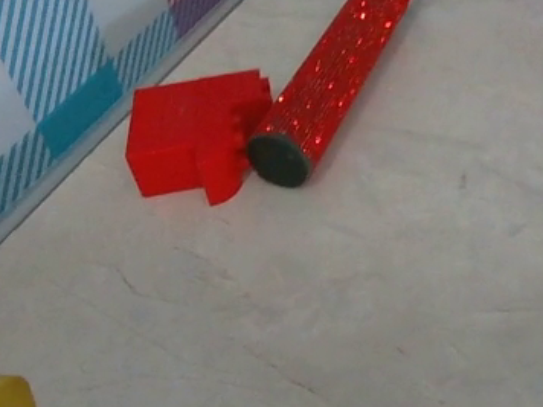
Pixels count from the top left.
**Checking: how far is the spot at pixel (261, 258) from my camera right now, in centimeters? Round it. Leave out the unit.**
30

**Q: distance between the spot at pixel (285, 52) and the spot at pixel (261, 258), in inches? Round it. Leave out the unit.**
7

